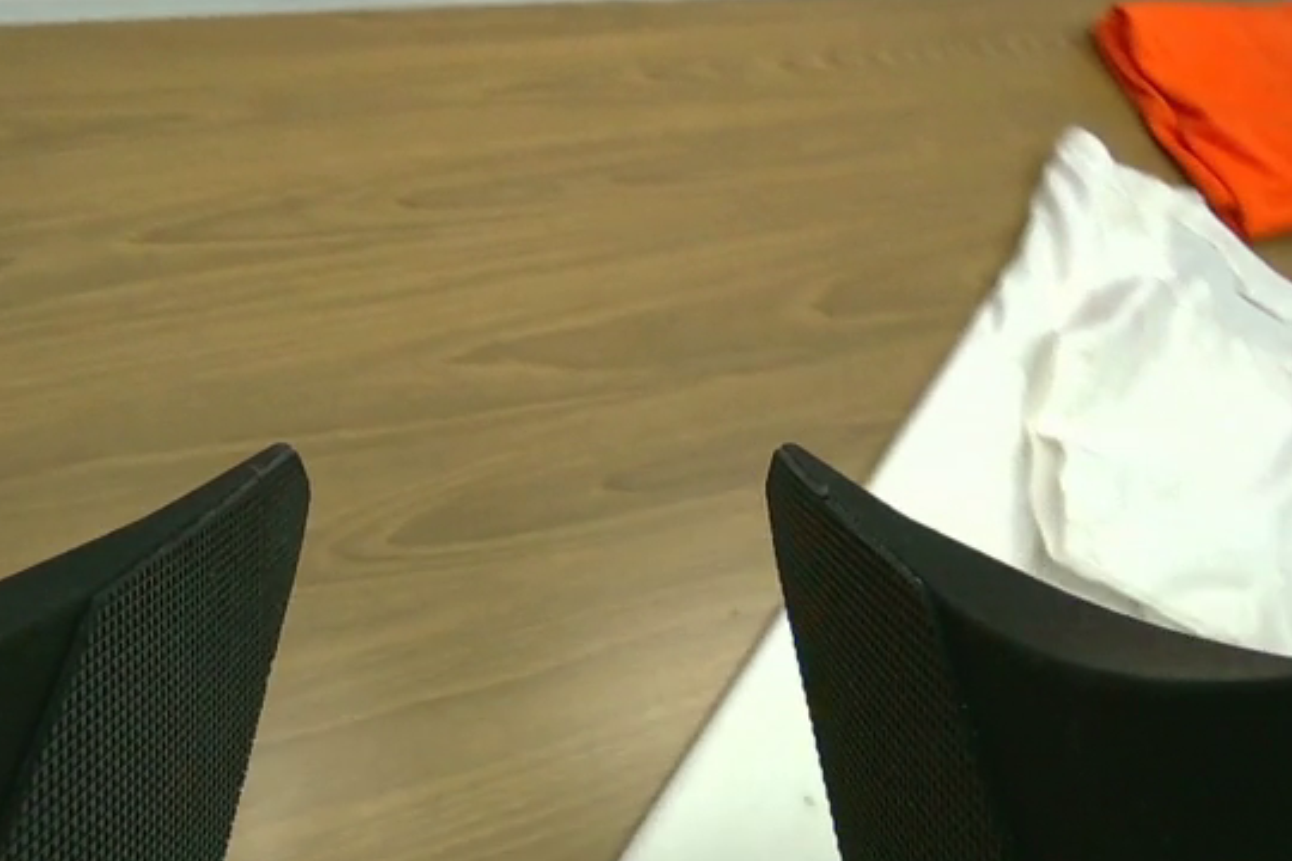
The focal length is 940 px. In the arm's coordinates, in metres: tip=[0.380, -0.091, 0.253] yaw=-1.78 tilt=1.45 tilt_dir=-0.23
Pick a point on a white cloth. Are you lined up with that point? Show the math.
White cloth: at (1116, 434)
Where the gripper would land if lowered straight down: (421, 737)
Gap right in the image ≈ 0.343 m
Gap up in the image ≈ 0.159 m
Image right, in the arm's axes = (cos(yaw), sin(yaw)) = (cos(-1.78), sin(-1.78)) = (-0.208, -0.978)
Image up, in the arm's axes = (-sin(yaw), cos(yaw)) = (0.978, -0.208)
Move = gap right · image right + gap up · image up = 0.343 · (-0.208, -0.978) + 0.159 · (0.978, -0.208) = (0.084, -0.369) m
Target = tip + move = (0.380, -0.091) + (0.084, -0.369) = (0.464, -0.460) m
Distance to move = √(0.084² + (-0.369)²) = 0.378 m
Lined up (within 0.02 m)? 0.378 ≥ 0.02, so no
